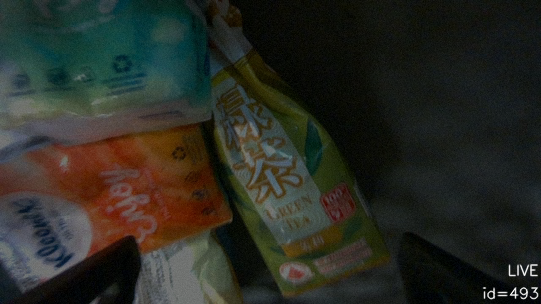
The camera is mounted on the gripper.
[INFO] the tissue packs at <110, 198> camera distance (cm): 11.6
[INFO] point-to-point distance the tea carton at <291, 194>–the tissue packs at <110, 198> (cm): 7.7
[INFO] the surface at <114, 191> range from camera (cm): 11.5
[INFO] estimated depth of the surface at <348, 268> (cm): 12.2
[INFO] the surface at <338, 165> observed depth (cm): 11.2
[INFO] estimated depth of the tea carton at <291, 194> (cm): 11.4
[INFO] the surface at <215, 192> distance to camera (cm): 12.2
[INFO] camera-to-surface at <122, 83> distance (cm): 8.4
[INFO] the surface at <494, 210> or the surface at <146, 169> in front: surface at <146, 169>
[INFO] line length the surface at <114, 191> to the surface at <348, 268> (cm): 10.7
